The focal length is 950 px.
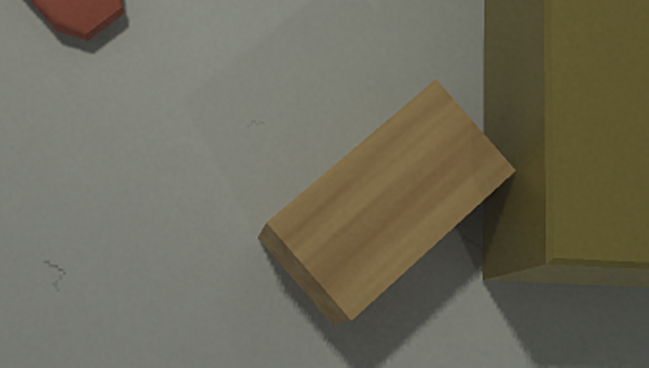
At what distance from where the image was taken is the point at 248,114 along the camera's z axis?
0.221 m

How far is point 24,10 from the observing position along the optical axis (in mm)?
218

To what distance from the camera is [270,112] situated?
22.2 cm

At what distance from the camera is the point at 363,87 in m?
0.226

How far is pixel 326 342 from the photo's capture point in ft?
0.704

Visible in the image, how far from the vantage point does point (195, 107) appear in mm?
219

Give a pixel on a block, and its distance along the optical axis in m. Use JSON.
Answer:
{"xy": [385, 203], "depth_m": 0.195}

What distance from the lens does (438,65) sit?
0.752 feet

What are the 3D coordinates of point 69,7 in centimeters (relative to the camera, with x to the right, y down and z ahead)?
(-5.6, -3.9, 21.2)

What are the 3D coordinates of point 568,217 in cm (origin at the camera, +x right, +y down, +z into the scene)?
(4.7, 0.6, 18.1)

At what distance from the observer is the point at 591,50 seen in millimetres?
188
